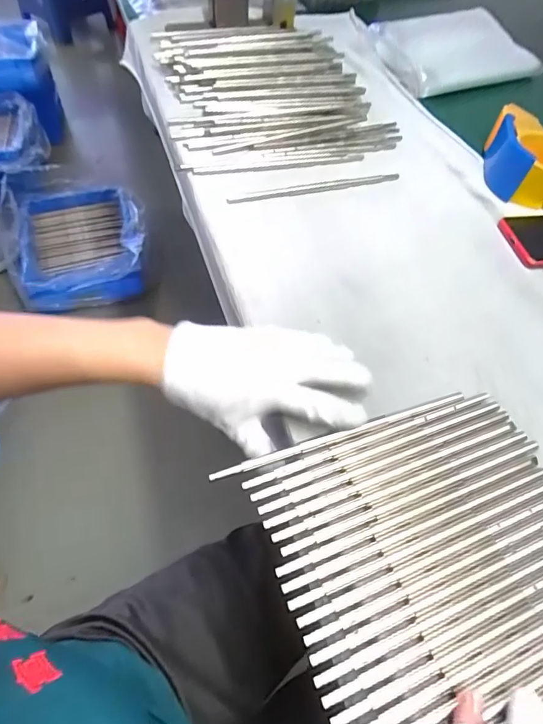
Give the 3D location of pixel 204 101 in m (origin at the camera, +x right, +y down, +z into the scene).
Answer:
(-0.090, -0.352, 0.631)

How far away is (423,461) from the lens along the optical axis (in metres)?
0.364

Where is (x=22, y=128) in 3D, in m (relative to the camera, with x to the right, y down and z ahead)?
(-0.737, -0.696, 1.415)

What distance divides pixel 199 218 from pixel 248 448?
10.36 inches

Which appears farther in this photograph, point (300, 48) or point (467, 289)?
point (300, 48)

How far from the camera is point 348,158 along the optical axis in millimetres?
586

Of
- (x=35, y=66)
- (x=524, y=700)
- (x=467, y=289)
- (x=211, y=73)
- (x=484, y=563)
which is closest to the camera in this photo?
(x=524, y=700)

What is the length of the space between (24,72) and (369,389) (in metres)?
1.641

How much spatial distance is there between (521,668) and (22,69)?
182.9 centimetres

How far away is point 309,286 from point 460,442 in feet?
0.664

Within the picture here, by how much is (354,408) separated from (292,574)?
0.417ft

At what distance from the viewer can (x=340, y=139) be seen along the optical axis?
60.1 cm

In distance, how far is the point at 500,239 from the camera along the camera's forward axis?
0.510m

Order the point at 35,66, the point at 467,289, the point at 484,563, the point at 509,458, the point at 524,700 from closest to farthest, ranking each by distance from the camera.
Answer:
the point at 524,700 < the point at 484,563 < the point at 509,458 < the point at 467,289 < the point at 35,66

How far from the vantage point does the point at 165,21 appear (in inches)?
28.29

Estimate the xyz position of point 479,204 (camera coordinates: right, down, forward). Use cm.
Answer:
(24.8, -18.7, 55.0)

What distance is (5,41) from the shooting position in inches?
57.22

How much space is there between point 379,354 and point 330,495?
0.142 meters

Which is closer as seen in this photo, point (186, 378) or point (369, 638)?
point (369, 638)

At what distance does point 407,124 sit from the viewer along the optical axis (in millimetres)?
636

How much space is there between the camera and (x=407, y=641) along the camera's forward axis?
0.300 meters

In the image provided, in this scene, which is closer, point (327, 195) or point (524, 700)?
point (524, 700)

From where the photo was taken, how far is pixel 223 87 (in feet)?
2.077
